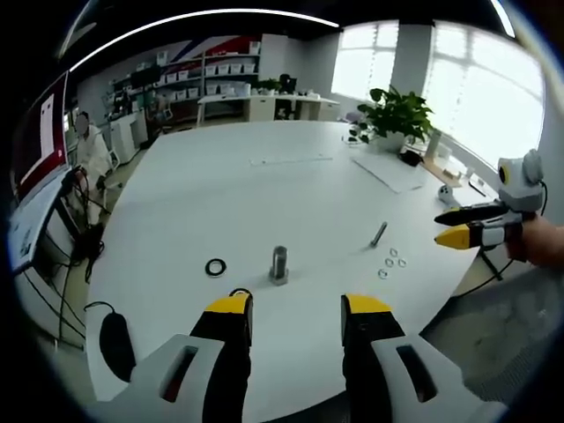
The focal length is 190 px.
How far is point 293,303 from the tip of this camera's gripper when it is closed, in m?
0.15

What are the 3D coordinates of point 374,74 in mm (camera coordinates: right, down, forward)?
(1476, -2568, 2478)

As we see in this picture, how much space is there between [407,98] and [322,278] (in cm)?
96.4

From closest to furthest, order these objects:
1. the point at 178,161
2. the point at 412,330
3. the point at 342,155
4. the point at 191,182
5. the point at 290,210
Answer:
the point at 412,330
the point at 290,210
the point at 191,182
the point at 178,161
the point at 342,155

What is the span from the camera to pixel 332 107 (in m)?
2.96

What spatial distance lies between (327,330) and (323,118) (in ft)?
11.43

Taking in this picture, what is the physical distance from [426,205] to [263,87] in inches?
135.12

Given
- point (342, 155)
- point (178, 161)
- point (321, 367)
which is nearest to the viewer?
point (321, 367)

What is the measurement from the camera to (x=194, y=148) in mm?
653

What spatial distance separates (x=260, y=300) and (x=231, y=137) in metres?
0.73

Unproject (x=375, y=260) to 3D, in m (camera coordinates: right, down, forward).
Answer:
(0.154, 0.087, 0.320)

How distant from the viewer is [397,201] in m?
0.49

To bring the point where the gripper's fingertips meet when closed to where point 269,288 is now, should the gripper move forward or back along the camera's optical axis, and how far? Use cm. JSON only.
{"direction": "forward", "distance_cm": 13.9}

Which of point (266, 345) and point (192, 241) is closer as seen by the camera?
point (266, 345)

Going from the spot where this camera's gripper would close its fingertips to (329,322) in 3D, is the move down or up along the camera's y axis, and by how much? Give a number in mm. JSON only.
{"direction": "down", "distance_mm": 101}

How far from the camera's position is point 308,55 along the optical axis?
4.02 meters

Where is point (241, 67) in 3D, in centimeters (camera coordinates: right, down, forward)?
(-147.9, -411.4, 387.8)

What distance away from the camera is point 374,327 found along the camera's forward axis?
0.07 meters

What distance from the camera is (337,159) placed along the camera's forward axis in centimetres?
65.6

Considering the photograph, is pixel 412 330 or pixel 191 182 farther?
pixel 191 182

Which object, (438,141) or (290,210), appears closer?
(290,210)

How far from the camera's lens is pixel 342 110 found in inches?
138.63

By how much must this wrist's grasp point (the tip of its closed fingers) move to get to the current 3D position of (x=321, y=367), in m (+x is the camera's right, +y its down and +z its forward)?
(0.037, 0.145, 0.051)

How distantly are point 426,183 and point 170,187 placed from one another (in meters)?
0.93

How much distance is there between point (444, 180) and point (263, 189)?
2.915 feet

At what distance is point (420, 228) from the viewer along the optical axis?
1.326 ft

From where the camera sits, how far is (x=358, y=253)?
1.081ft
